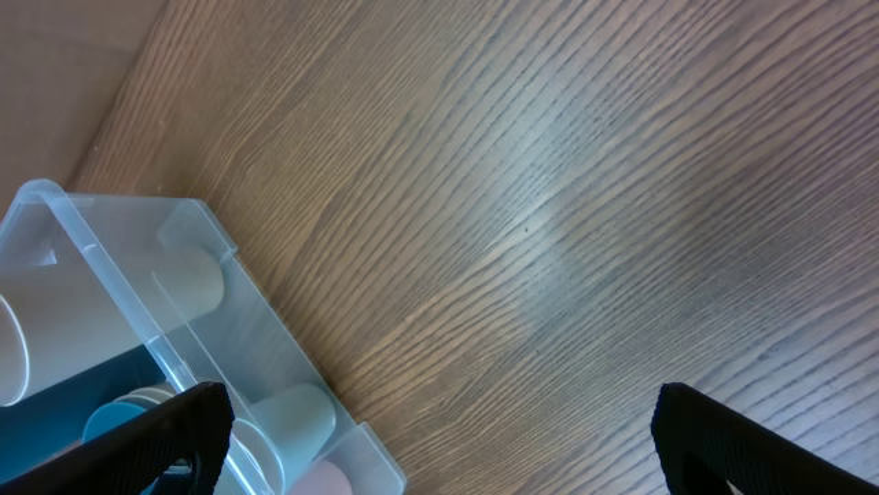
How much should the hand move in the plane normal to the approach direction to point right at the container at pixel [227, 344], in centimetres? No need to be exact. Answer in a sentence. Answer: It's 17 centimeters left and 16 centimeters down.
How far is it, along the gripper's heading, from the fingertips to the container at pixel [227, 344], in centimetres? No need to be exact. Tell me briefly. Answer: Roughly 23 centimeters.
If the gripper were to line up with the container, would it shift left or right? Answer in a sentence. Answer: It's left for the container.
